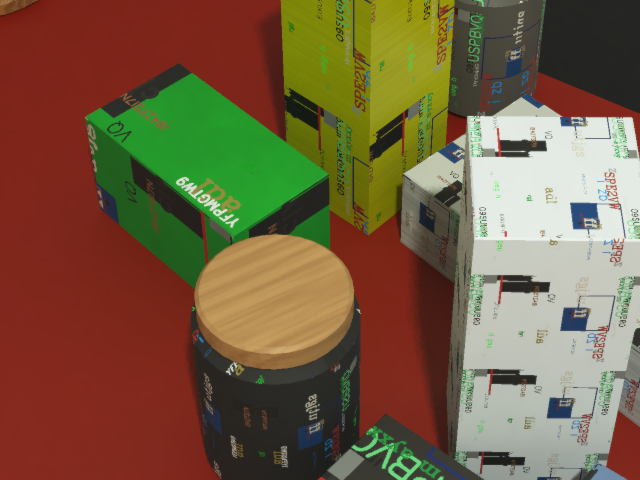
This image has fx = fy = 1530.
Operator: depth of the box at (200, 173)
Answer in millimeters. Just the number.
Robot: 824
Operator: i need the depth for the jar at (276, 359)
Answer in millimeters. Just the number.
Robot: 686
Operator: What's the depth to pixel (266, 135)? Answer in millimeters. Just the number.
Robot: 845
